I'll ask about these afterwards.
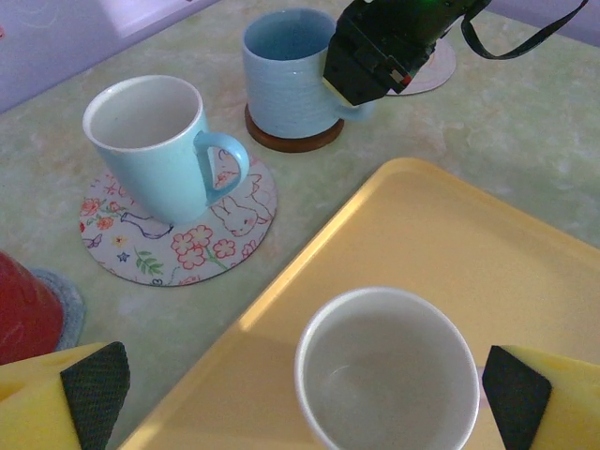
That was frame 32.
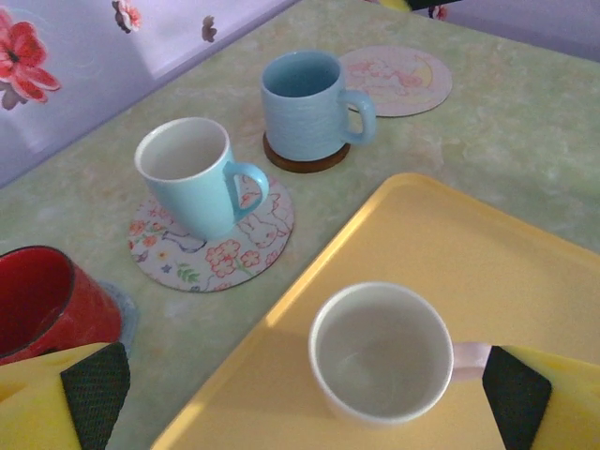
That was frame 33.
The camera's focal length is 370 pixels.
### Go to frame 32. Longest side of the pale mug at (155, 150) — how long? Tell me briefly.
I make the pale mug at (155, 150) about 4.6 inches.

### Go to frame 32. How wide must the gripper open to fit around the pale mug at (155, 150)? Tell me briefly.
That'd be about 3.2 inches.

